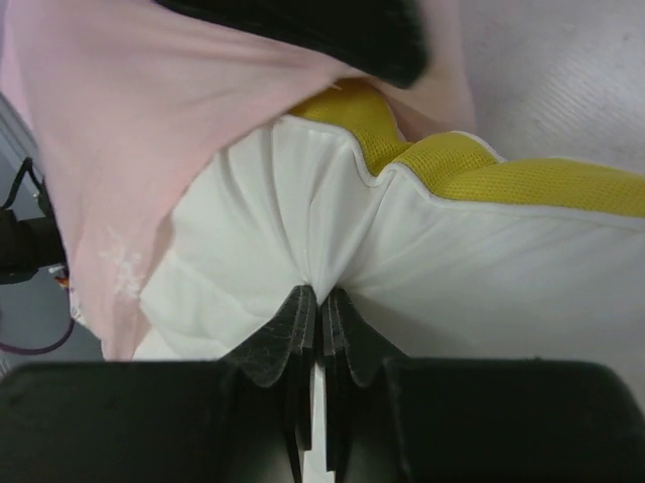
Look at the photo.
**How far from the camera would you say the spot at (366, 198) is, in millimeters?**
About 125 mm

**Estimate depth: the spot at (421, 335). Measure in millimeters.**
About 125 mm

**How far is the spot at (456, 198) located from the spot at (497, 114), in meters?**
About 0.156 m

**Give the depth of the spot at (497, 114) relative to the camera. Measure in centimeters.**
About 23.8 cm

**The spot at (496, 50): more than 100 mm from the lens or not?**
Yes

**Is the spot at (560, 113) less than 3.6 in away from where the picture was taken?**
No

